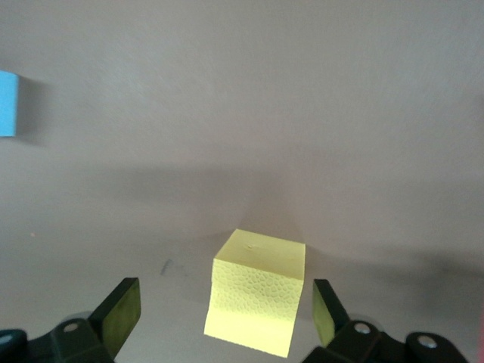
Operator: If this photo were printed as a transparency, would the light blue block at [7, 111] appear on the right or left when viewed face-down? Return JSON.
Robot: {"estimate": "right"}
Operator: Should the photographer's focus distance for the light blue block at [7, 111] be set farther or nearer compared with that for the small matte yellow foam cube at [258, 272]? Return JSON.
Robot: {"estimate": "farther"}
Operator: If objects were handed over in order from the top of the image to the bottom, which of the small matte yellow foam cube at [258, 272] or the light blue block at [7, 111] would be handed over last? Return JSON.
Robot: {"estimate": "the small matte yellow foam cube"}
Operator: A curtain drawn across the picture starting from the right side would cover which first, the light blue block at [7, 111] or the small matte yellow foam cube at [258, 272]? Return JSON.
Robot: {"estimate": "the small matte yellow foam cube"}
Operator: With a gradient filter shading the upper part of the frame, which of the small matte yellow foam cube at [258, 272] or the light blue block at [7, 111] receives heavier shading? Return JSON.
Robot: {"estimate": "the light blue block"}
